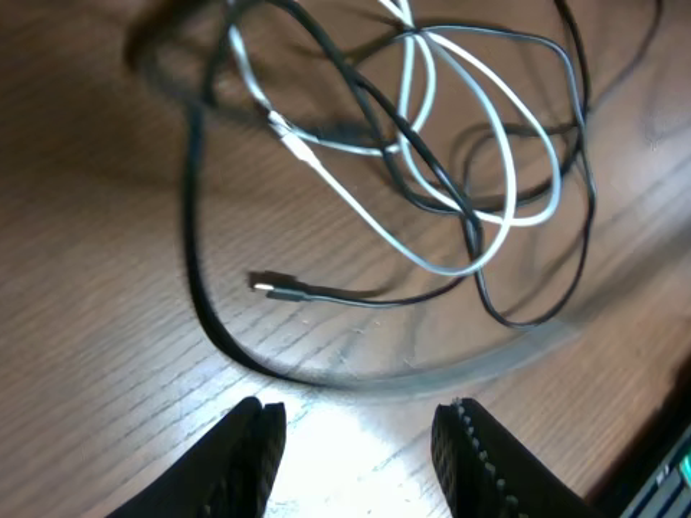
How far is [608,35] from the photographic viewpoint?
29.3 cm

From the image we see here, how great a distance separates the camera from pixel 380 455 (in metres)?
0.244

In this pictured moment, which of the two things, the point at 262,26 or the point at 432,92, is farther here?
the point at 432,92

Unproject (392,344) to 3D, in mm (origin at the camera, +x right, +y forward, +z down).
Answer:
(25, 244, 45)

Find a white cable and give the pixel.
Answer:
[432,265]

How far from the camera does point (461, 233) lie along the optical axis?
0.257 meters

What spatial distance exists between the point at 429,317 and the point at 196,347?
0.392ft

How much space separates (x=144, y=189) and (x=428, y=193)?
0.137 m

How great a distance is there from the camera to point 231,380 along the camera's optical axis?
214mm

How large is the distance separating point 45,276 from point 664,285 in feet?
1.218

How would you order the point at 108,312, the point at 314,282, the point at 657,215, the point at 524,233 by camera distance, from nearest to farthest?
the point at 108,312 → the point at 314,282 → the point at 524,233 → the point at 657,215

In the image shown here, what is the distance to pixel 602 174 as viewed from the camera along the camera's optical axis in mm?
296

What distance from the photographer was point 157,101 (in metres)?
0.198

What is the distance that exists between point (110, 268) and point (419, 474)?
18.8cm

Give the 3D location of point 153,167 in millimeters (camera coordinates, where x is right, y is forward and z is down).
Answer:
(-80, 198, -38)

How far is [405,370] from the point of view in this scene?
0.811ft

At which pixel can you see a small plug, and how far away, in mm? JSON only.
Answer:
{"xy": [272, 285], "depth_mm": 219}

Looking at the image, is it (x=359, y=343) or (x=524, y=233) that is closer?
(x=359, y=343)

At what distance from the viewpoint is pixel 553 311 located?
11.19 inches
